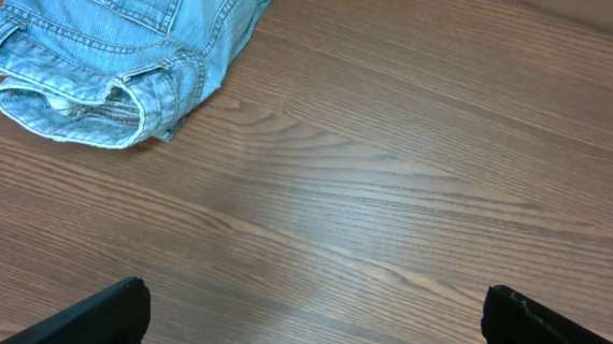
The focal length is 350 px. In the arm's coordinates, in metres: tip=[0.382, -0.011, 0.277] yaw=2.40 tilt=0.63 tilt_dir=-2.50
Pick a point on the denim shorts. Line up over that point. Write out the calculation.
Denim shorts: at (114, 51)
Going straight down, the gripper lands at: (282, 248)
Error right in the picture ≈ -0.171 m
Error up in the picture ≈ 0.191 m
Picture right, in the arm's axes = (cos(yaw), sin(yaw)) = (cos(2.40), sin(2.40)) = (-0.737, 0.675)
Picture up, in the arm's axes = (-sin(yaw), cos(yaw)) = (-0.675, -0.737)
Move = error right · picture right + error up · picture up = -0.171 · (-0.737, 0.675) + 0.191 · (-0.675, -0.737) = (-0.003, -0.256) m
New position = tip + move = (0.382, -0.011) + (-0.003, -0.256) = (0.379, -0.267) m
Distance to move = √((-0.003)² + (-0.256)²) = 0.256 m
Lined up to begin with (within 0.02 m)? 0.256 ≥ 0.02, so no
